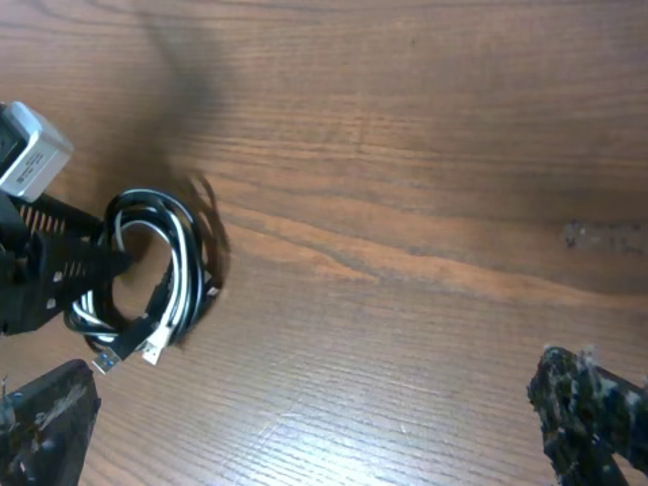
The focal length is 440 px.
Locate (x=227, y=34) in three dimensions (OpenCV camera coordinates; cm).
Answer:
(-8.1, -17.6, 36.3)

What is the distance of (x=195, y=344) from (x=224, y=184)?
0.119m

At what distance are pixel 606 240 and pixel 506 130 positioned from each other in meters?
0.084

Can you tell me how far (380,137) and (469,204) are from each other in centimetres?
7.5

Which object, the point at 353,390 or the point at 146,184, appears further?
the point at 146,184

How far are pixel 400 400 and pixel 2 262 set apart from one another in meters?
0.231

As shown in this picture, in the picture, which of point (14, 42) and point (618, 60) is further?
point (14, 42)

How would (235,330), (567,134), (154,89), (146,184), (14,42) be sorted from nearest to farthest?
(567,134), (235,330), (146,184), (154,89), (14,42)

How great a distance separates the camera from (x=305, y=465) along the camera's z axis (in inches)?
10.25

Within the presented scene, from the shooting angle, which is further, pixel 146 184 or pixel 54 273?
pixel 146 184

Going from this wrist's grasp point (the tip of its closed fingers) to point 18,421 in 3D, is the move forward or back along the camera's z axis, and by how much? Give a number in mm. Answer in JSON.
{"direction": "back", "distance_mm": 26}

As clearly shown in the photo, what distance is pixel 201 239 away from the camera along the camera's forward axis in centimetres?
31.5

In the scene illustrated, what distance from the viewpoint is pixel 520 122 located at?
0.270 metres

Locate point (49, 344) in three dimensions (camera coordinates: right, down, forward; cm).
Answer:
(-22.4, 8.3, 34.5)

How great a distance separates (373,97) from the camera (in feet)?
1.002

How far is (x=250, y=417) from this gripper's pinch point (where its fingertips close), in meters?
0.204

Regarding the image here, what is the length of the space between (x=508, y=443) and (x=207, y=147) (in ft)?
0.924

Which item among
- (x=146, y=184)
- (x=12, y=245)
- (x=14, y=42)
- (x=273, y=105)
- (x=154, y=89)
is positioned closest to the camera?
(x=12, y=245)

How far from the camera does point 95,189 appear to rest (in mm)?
369

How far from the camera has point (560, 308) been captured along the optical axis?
0.785 ft

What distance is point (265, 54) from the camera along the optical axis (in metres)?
0.345

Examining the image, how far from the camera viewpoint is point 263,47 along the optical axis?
1.138 feet

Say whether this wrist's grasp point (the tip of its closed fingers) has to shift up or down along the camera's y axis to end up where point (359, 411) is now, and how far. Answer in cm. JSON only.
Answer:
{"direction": "down", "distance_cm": 6.4}

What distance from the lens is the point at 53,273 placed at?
0.841ft

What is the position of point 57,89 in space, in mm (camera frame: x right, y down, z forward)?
(-264, -152, 418)

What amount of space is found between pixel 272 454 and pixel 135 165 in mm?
251

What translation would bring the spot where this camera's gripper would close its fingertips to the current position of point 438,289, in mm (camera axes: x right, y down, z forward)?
(72, -7, 167)
